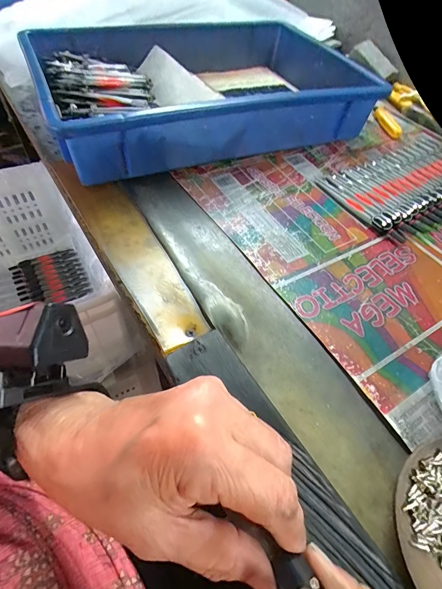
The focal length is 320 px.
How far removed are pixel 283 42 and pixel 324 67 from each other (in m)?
0.101

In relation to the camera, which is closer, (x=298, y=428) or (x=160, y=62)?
(x=298, y=428)

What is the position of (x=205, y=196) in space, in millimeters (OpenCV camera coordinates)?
(-17, -112, 367)

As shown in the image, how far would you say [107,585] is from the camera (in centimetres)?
21.8

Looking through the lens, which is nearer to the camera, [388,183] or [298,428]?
[298,428]

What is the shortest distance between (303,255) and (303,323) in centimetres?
8.3

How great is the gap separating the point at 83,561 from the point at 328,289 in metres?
0.284

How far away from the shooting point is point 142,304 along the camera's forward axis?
0.877 feet

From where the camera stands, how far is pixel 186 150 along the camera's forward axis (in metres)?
0.372

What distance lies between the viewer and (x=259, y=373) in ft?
0.816

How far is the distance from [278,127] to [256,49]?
272 mm

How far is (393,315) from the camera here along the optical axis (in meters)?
0.291

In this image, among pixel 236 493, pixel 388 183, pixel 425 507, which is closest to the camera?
pixel 236 493

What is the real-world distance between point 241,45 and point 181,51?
4.16 inches

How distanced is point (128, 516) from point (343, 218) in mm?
347

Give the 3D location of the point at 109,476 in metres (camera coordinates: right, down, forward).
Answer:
(-0.042, 0.069, 0.121)

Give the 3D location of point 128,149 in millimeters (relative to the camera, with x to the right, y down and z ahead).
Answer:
(-97, -152, 337)

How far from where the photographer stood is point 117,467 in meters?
0.121

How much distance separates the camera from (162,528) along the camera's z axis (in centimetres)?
12.4

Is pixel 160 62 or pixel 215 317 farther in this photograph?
pixel 160 62

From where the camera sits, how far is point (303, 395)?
24.1 cm

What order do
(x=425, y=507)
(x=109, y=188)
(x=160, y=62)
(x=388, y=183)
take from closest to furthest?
(x=425, y=507)
(x=109, y=188)
(x=388, y=183)
(x=160, y=62)

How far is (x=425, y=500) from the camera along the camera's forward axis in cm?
19.4
